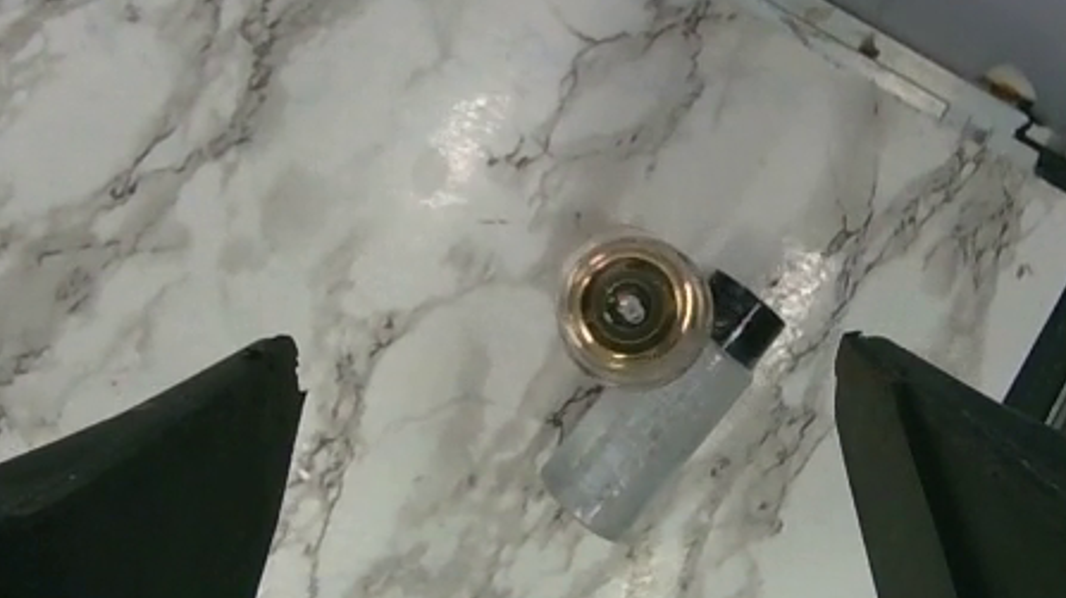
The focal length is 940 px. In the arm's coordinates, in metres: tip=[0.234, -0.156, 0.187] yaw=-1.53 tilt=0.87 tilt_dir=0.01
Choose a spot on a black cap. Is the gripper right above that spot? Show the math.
Black cap: at (747, 322)
Where the gripper would land: (575, 321)
Error right in the picture: about 0.054 m
Error up in the picture: about -0.007 m
Picture right, in the arm's axes = (cos(yaw), sin(yaw)) = (cos(-1.53), sin(-1.53)) = (0.041, -0.999)
Picture up, in the arm's axes = (-sin(yaw), cos(yaw)) = (0.999, 0.041)
Move = error right * picture right + error up * picture up = 0.054 * (0.041, -0.999) + (-0.007) * (0.999, 0.041) = (-0.005, -0.054) m
Goal = tip + move = (0.234, -0.156) + (-0.005, -0.054) = (0.229, -0.210) m
Length of the move = sqrt((-0.005)^2 + (-0.054)^2) = 0.054 m
Lined up (within 0.02 m)? 0.054 >= 0.02, so no
